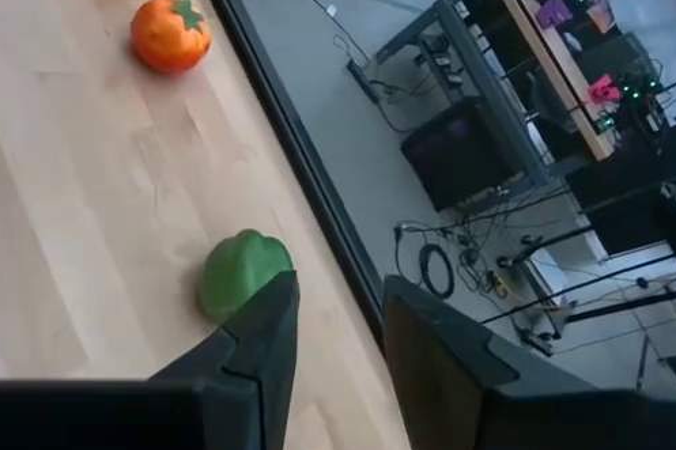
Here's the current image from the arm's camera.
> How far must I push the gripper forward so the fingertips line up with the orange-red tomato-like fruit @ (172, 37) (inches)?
~14.7in
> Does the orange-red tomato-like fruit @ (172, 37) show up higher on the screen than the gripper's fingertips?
yes
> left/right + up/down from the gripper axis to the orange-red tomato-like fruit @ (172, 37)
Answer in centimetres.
14.4cm left and 6.7cm up
